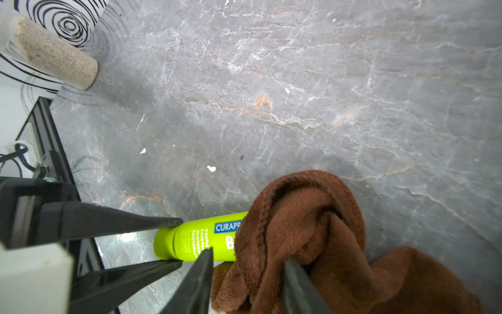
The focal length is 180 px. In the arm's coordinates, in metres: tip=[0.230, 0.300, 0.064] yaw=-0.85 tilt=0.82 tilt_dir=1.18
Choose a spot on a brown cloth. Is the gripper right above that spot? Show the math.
Brown cloth: at (304, 221)
Spot straight below the gripper: (250, 254)
Error right in the picture ≈ 0.030 m
Error up in the picture ≈ 0.018 m
Picture right, in the arm's axes = (cos(yaw), sin(yaw)) = (cos(-0.85), sin(-0.85)) = (0.660, -0.751)
Picture up, in the arm's axes = (-sin(yaw), cos(yaw)) = (0.751, 0.660)
Move = error right × picture right + error up × picture up = 0.030 × (0.660, -0.751) + 0.018 × (0.751, 0.660) = (0.033, -0.011) m
Goal = tip + move = (0.230, 0.300) + (0.033, -0.011) = (0.263, 0.289) m
Distance to move = √(0.033² + (-0.011)²) = 0.035 m
Lined up (within 0.02 m)? 0.035 ≥ 0.02, so no
